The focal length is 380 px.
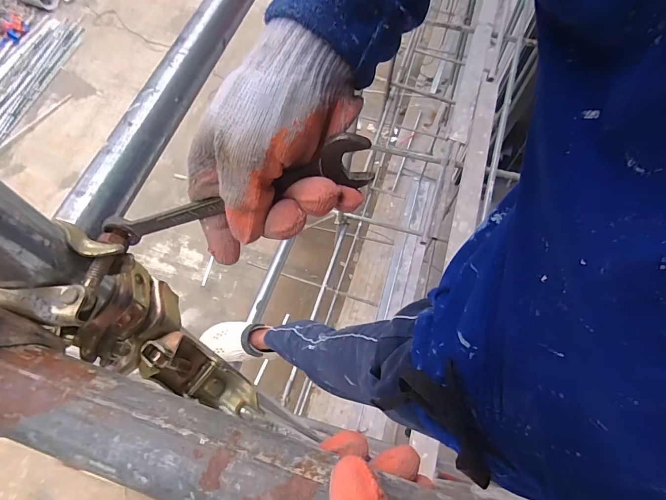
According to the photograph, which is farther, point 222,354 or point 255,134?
point 222,354

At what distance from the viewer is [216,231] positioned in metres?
0.242

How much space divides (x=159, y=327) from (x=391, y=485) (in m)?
0.238

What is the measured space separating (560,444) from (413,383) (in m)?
0.180

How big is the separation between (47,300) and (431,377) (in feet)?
1.210

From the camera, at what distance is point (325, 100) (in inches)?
7.29

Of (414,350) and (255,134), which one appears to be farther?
(414,350)

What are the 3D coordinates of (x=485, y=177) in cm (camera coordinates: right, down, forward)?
(94.8, -45.4, 237.6)

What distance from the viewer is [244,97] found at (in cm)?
17.5

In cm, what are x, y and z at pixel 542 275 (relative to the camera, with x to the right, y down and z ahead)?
(14.8, 1.8, 27.0)

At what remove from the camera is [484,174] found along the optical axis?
2355 millimetres

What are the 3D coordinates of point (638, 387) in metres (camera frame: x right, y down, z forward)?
(0.155, 0.070, 0.194)

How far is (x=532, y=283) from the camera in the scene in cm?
28.0

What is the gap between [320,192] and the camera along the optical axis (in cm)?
18.7

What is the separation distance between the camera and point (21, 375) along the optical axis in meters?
0.197

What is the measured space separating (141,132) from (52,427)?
0.271 meters

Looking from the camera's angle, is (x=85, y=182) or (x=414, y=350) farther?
(x=414, y=350)

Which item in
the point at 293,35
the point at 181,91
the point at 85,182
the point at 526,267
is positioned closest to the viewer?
the point at 293,35

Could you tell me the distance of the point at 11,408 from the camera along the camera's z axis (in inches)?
7.45

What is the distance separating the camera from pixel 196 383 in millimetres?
359

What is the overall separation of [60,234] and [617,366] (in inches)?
12.88

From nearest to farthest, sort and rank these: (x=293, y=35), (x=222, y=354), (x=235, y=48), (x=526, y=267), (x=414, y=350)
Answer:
(x=293, y=35) → (x=526, y=267) → (x=414, y=350) → (x=235, y=48) → (x=222, y=354)

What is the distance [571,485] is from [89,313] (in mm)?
361
